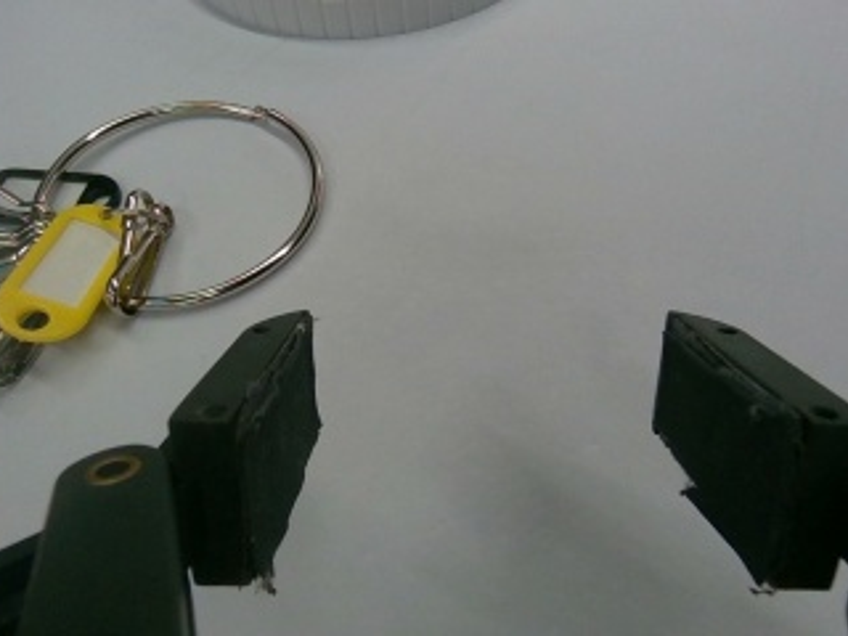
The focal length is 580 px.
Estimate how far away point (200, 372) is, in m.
0.151
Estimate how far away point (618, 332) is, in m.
0.154
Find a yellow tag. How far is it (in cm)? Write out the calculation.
Position in the image: (49, 295)
Edges: (29, 252), (100, 299)
Apparent size = √((100 − 29)² + (299 − 252)²) = 85 px
Physical size ≈ 2.3 cm
Depth = focal length × physical size ÷ apparent size = 580 × 2.3 ÷ 85 = 15.7 cm
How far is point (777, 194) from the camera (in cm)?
17.8
